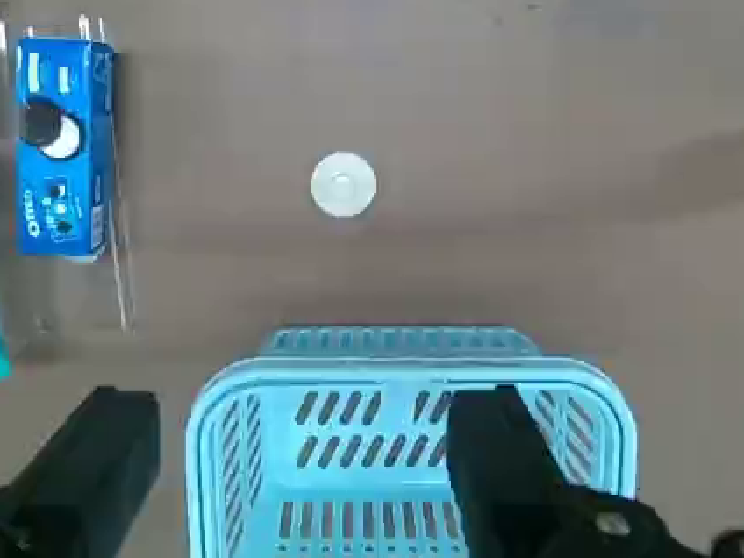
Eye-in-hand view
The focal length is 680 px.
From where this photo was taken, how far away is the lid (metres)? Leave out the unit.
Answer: 0.63
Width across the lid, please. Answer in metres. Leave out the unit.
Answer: 0.06
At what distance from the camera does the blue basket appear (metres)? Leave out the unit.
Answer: 0.67
